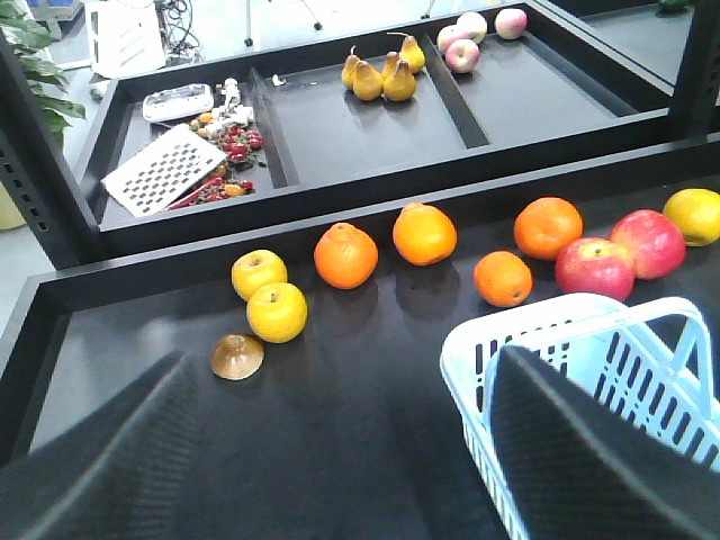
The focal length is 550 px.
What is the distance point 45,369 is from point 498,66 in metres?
1.15

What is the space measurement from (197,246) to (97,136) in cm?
50.8

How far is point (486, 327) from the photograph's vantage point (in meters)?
0.54

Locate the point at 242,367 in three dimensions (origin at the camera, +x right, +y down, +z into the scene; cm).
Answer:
(-13.6, 15.4, 72.0)

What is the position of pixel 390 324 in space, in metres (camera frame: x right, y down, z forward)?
(0.058, 0.105, 0.762)

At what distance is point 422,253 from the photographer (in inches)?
31.35

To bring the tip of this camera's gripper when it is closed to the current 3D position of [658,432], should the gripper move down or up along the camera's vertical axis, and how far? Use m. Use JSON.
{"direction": "down", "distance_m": 0.141}

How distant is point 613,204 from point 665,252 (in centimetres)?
20.4

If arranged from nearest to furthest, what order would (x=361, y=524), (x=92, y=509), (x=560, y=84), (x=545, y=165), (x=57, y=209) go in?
(x=92, y=509)
(x=361, y=524)
(x=57, y=209)
(x=545, y=165)
(x=560, y=84)

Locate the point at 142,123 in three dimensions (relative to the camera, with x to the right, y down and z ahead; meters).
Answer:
(-0.496, -0.301, 1.351)

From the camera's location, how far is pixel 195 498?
1.977ft

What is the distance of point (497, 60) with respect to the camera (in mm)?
1389

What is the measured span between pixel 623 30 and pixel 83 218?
1340 millimetres

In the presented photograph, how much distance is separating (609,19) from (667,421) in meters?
1.30

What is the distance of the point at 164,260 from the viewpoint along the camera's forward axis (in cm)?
83.7

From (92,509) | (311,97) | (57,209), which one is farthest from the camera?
(311,97)

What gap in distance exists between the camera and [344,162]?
1.11 metres

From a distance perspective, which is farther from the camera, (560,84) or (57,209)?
(560,84)

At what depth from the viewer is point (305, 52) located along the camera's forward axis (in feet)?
4.79

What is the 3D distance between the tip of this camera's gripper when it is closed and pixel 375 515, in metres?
0.51

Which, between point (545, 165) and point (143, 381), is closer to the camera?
point (143, 381)

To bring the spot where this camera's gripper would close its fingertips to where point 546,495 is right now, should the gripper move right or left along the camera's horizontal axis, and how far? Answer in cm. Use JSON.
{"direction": "right", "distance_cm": 3.2}

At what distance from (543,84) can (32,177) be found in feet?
3.40

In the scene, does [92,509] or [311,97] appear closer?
[92,509]

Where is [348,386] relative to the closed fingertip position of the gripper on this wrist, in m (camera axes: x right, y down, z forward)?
(0.000, 0.141, 0.570)

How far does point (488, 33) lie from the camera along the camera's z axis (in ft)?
4.95

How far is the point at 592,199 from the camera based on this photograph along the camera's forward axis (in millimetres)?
914
